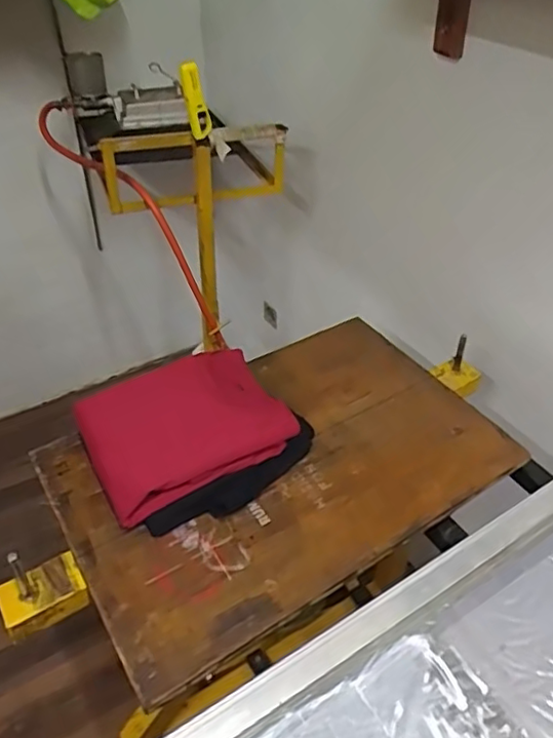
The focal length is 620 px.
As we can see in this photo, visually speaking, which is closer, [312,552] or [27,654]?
[312,552]

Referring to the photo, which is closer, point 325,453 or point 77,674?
point 325,453

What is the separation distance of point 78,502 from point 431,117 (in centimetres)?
108.9

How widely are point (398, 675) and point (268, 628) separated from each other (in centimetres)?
14.9

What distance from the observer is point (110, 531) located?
811 millimetres

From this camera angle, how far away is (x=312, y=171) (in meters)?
1.596

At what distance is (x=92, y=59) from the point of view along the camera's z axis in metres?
1.605

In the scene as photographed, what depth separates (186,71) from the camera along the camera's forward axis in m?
1.198

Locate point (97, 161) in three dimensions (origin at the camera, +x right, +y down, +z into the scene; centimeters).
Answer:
(-40.0, -46.6, 138.5)

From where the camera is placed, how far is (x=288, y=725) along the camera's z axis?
640 mm

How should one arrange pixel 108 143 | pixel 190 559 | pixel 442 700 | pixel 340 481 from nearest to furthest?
pixel 442 700, pixel 190 559, pixel 340 481, pixel 108 143

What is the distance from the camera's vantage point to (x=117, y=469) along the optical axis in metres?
0.787

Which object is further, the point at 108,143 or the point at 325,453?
the point at 108,143

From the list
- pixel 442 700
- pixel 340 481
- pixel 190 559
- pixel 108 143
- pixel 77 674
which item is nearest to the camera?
pixel 442 700

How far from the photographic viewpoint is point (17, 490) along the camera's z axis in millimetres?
1931

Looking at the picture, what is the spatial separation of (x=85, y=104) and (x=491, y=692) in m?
1.545

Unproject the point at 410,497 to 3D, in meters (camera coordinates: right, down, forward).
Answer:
(0.183, 0.173, 0.852)

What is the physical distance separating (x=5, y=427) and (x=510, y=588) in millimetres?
1749

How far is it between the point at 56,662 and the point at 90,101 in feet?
4.560

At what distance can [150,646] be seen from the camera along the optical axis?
0.705 meters

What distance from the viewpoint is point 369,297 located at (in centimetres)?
191.0

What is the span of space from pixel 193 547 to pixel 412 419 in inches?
15.02

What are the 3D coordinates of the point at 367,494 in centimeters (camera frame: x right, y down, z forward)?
(12.5, 17.0, 86.0)
